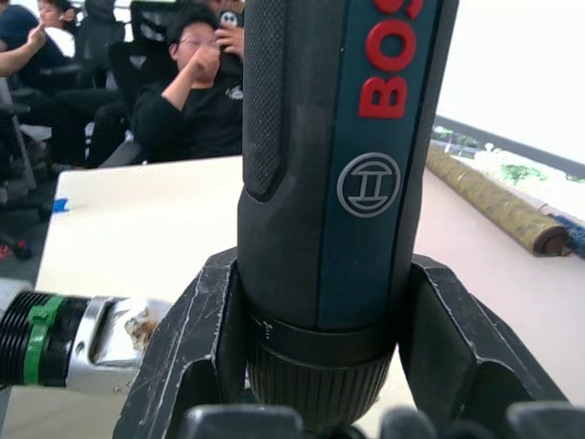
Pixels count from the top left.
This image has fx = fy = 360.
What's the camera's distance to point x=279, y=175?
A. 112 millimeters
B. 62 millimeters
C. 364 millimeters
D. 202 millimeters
B
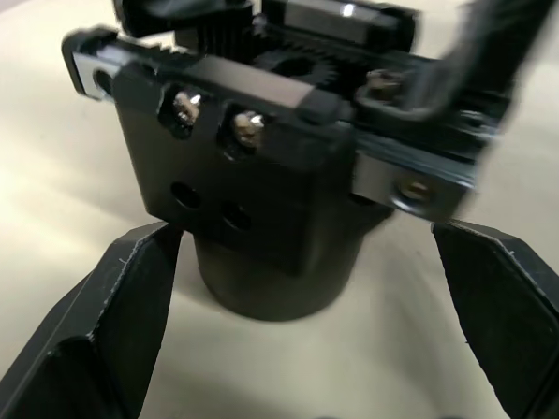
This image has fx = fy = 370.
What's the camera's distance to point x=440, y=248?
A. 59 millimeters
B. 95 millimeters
B
